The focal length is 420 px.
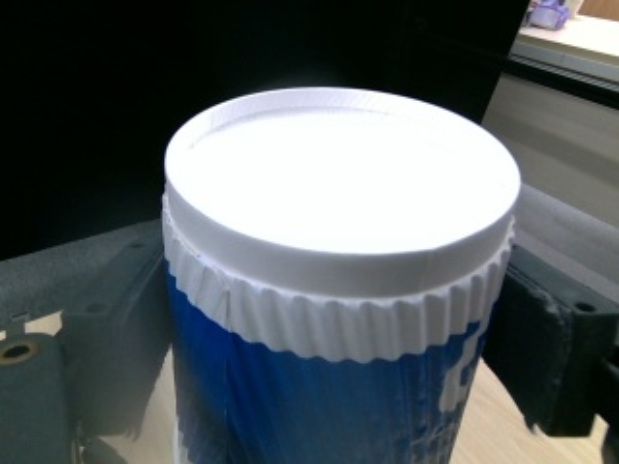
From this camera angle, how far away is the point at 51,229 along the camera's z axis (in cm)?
115.5

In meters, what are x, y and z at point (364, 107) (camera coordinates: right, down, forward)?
(0.012, -0.027, 0.093)

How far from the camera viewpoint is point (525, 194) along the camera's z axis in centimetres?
162.7

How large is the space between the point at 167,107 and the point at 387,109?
1.120 metres

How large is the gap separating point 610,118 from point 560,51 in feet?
0.845

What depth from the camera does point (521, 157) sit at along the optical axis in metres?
1.587

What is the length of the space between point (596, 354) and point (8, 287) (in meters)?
1.727

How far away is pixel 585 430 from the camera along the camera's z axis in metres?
0.077

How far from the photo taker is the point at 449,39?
48.59 inches

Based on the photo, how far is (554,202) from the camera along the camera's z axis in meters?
1.553

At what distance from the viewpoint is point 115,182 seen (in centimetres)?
114.8

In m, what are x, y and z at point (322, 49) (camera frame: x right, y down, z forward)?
(0.033, -0.509, 1.173)

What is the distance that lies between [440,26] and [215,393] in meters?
1.375

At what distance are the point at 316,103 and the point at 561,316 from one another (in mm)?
62

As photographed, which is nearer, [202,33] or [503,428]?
[503,428]

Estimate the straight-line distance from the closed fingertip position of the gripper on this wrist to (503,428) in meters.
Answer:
0.417

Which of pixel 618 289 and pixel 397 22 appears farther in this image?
pixel 618 289

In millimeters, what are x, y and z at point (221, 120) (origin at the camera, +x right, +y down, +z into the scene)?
(-18, -22, 84)

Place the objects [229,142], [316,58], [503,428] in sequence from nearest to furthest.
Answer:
[229,142] < [503,428] < [316,58]

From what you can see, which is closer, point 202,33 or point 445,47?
point 202,33

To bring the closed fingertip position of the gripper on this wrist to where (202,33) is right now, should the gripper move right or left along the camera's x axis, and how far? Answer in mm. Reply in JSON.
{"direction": "left", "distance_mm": 270}

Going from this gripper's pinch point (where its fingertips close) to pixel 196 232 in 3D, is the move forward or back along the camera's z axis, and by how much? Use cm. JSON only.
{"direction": "back", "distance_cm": 5.1}

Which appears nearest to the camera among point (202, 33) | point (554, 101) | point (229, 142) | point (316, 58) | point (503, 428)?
point (229, 142)

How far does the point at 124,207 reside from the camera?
120.2cm

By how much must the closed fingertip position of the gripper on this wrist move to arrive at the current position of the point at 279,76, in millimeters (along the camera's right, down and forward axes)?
(-87, -441, 1056)

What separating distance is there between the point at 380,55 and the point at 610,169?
2.651 ft

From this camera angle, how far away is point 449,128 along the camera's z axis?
0.278ft
